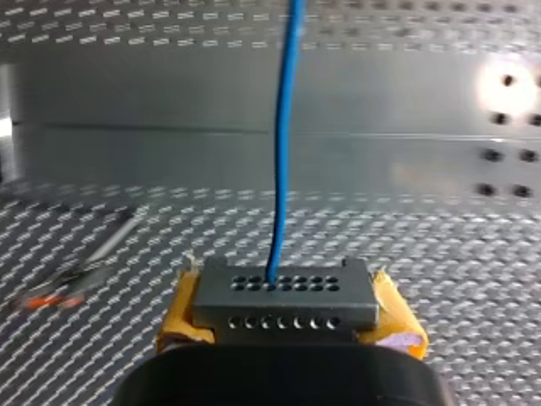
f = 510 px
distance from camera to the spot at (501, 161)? 426 millimeters
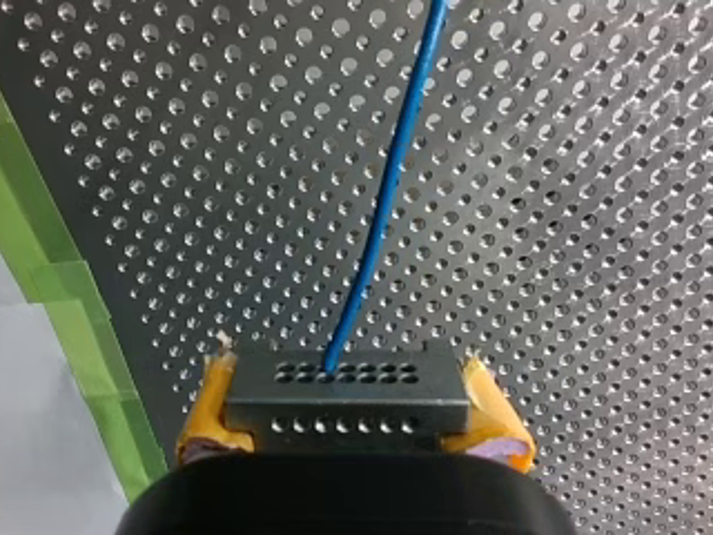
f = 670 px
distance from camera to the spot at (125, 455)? 508 millimeters
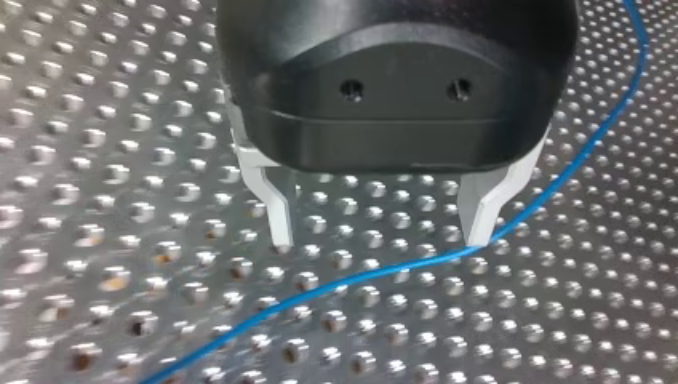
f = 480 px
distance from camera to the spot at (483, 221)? 153 millimeters
